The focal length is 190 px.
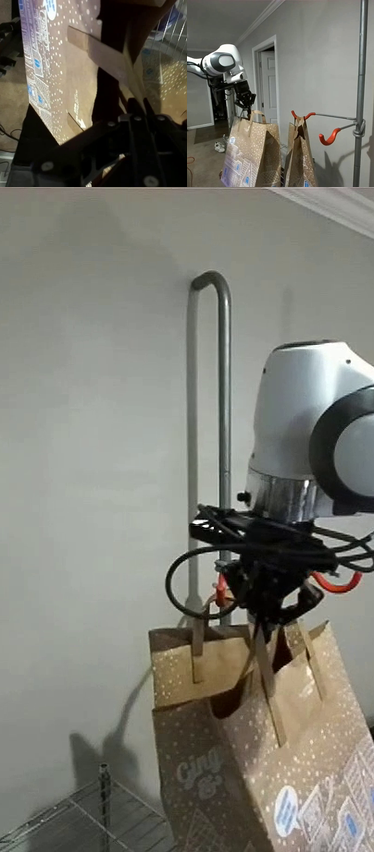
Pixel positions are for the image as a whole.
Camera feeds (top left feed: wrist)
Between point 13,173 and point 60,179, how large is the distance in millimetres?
1336

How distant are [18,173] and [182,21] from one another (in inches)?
49.60

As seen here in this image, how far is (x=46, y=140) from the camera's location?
145.6 cm

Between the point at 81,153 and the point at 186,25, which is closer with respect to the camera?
the point at 81,153

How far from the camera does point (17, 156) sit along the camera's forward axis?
1.261 m

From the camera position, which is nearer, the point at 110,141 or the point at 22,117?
the point at 110,141

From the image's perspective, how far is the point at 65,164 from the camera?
0.289ft

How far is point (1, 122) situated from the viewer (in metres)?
1.916

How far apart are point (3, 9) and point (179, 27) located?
1.186 m

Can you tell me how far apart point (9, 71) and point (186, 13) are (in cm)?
143.8

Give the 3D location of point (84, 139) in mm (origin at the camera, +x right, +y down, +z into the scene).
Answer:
(-5, 25, 105)

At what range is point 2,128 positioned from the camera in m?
1.954

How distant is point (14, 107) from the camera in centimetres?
185.9

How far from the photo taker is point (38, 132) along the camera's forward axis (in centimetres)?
150.4

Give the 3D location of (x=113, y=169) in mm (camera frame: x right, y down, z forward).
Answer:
(9, 35, 86)

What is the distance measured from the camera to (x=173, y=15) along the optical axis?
0.714 m
